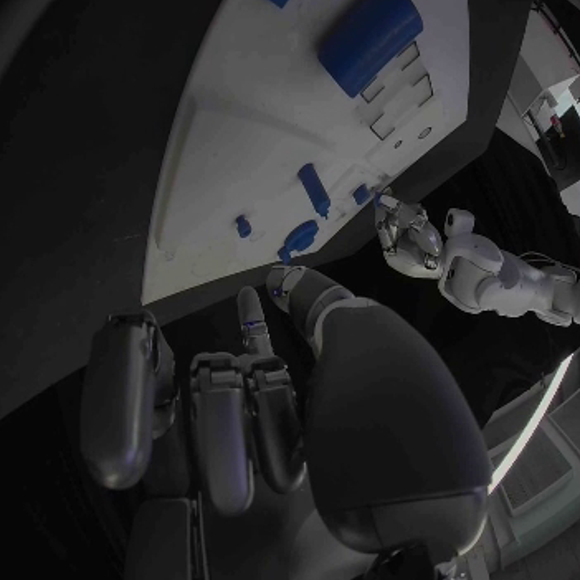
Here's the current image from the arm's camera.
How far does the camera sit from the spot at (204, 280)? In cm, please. 30 cm.
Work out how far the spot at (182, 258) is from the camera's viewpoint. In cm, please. 23 cm.
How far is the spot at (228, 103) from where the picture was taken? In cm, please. 12 cm.
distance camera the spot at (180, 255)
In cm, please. 22 cm.
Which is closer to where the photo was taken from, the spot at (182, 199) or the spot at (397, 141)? The spot at (182, 199).
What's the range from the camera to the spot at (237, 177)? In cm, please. 16 cm.
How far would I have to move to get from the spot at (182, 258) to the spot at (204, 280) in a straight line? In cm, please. 8 cm.
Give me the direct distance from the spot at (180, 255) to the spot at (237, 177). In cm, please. 10 cm.
